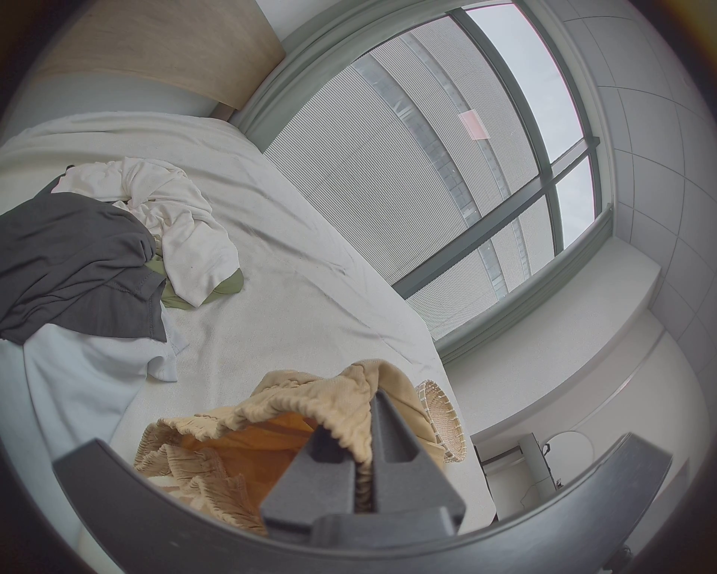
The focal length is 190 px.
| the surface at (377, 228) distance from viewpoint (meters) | 1.279 |
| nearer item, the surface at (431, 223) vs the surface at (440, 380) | surface at (440, 380) |
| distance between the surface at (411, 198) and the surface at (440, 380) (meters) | 1.129 |
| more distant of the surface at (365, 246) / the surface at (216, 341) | surface at (365, 246) |
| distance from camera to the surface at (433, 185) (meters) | 1.145 |
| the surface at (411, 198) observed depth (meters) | 1.187 |
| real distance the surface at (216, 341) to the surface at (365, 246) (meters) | 1.198 |
